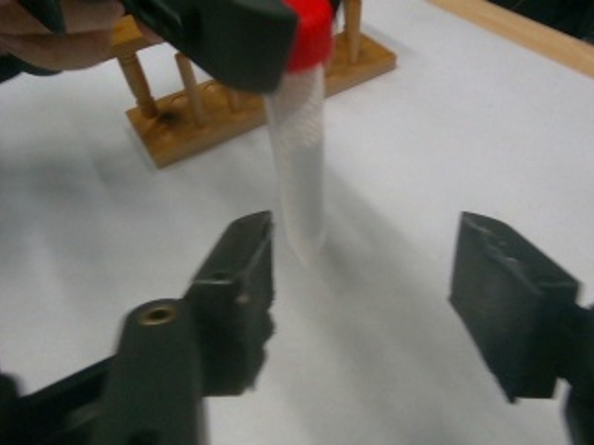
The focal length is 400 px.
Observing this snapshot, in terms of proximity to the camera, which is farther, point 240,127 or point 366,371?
point 240,127

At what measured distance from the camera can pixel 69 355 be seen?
22.8cm

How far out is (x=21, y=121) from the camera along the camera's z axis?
0.368 metres

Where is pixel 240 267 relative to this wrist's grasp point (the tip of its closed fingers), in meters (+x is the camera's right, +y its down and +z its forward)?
(-0.027, 0.000, -0.034)

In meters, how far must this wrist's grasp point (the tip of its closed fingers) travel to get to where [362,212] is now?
0.169

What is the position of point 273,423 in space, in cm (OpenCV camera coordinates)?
(-1.1, 9.9, 19.8)

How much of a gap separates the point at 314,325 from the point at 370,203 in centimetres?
9.9

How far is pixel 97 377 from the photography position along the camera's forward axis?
65 mm

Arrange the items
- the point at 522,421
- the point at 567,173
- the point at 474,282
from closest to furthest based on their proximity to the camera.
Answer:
the point at 474,282
the point at 522,421
the point at 567,173

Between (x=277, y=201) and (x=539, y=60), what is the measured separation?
30.4cm

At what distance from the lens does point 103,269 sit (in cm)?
26.3

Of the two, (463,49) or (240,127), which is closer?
(240,127)

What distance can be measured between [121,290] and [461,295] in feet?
0.711

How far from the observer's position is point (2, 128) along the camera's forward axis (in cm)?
36.3

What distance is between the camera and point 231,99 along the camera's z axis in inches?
12.61

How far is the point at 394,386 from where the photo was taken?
20.4 cm

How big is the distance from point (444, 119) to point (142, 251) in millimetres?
257

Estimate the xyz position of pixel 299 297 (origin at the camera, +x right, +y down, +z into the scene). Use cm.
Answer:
(0.2, 4.5, 24.0)

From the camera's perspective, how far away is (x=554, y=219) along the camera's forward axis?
260mm

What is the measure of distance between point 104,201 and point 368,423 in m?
0.233

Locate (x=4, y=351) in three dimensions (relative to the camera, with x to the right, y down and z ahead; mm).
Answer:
(-161, 71, 232)

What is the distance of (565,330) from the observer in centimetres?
6.9

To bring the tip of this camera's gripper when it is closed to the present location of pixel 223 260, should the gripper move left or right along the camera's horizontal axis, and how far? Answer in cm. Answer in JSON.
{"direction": "left", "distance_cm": 3.1}

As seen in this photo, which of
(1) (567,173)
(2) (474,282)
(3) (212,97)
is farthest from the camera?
(3) (212,97)

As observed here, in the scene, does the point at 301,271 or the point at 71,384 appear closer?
the point at 71,384

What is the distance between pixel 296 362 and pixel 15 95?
1.227 feet

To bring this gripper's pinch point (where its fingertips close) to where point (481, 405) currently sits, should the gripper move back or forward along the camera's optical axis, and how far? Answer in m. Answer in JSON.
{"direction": "forward", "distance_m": 0.083}
